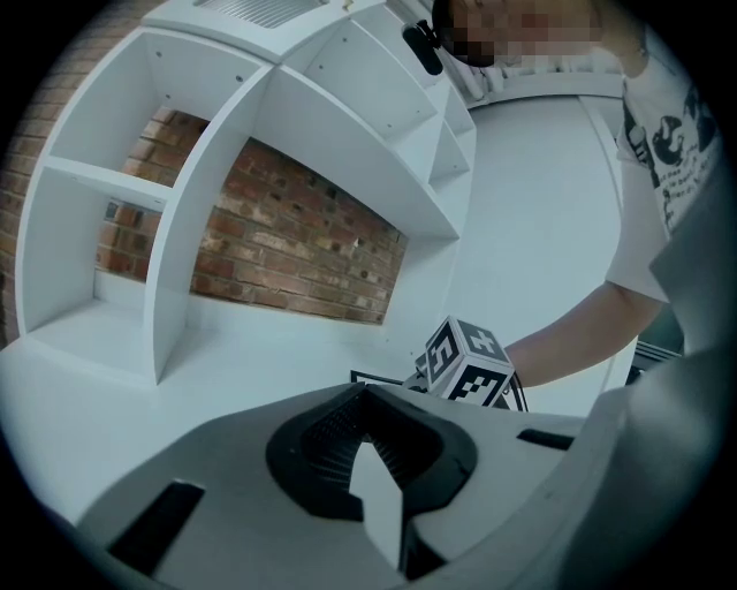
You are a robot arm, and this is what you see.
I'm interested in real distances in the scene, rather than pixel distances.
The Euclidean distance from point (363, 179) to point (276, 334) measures 50.3 centimetres.
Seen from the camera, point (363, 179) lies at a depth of 43.5 centimetres.
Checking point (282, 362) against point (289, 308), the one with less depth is point (282, 362).
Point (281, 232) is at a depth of 49.3 centimetres.
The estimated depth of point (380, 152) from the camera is 31.8 centimetres.
